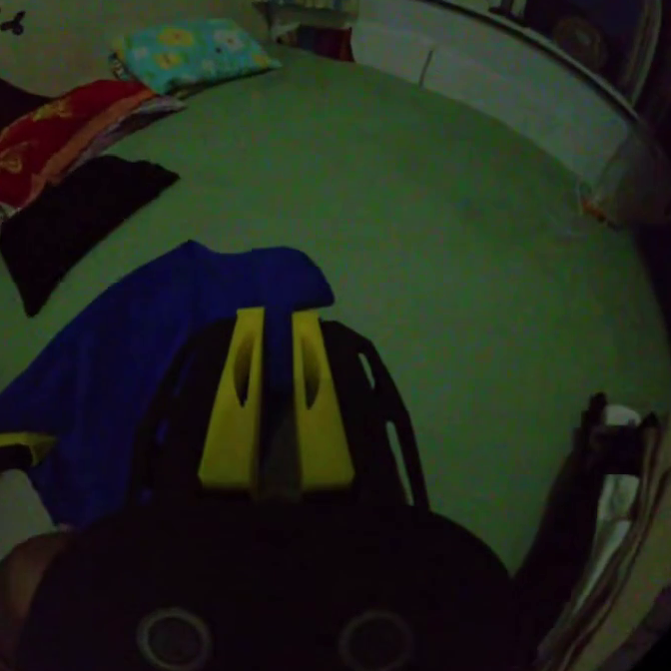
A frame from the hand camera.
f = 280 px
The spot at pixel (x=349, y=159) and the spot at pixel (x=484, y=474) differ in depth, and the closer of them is the spot at pixel (x=484, y=474).
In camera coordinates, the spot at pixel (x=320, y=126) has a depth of 560 mm.
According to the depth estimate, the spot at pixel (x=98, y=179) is 347 mm from the camera.
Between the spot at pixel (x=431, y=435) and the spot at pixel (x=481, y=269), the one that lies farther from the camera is the spot at pixel (x=481, y=269).
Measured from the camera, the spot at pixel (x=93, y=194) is 332 mm away.
